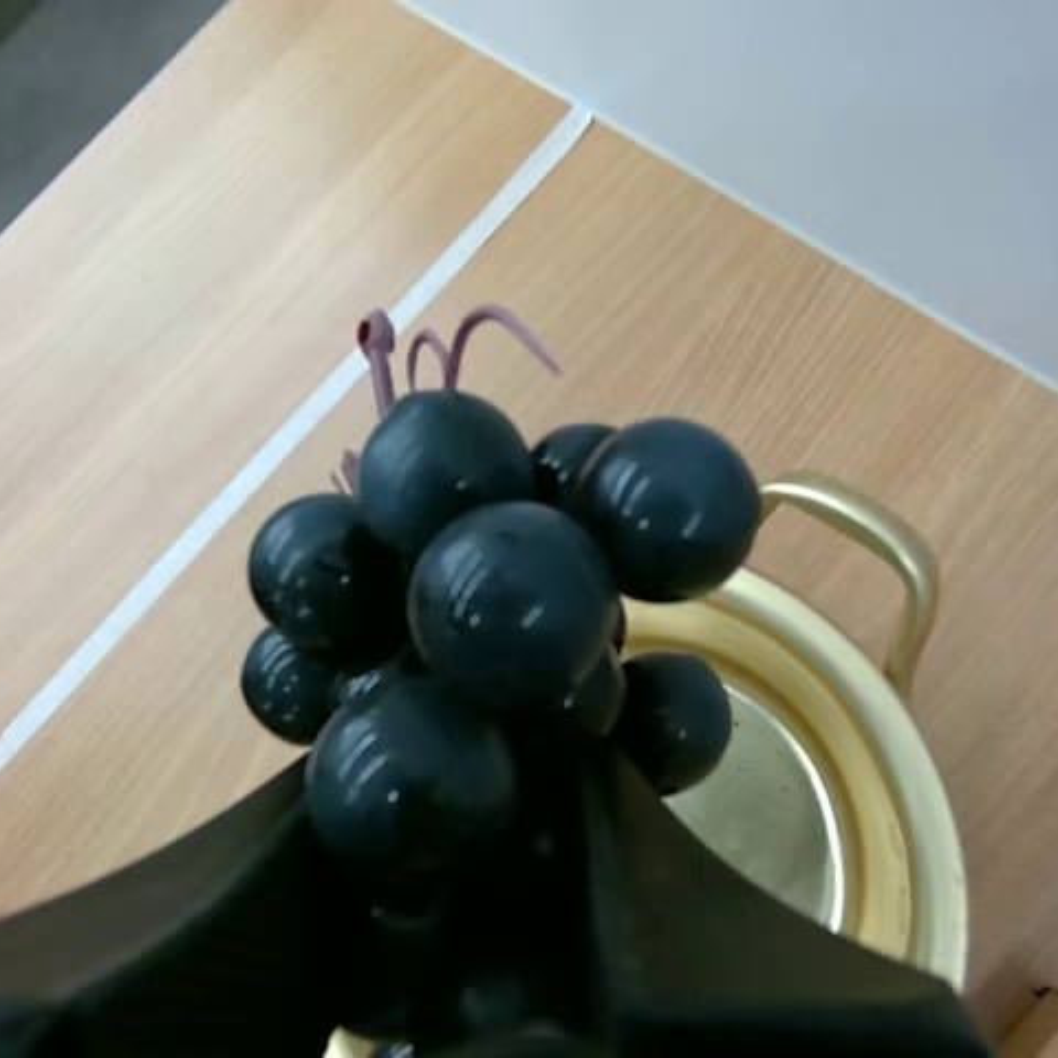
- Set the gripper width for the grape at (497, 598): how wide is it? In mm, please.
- 23 mm
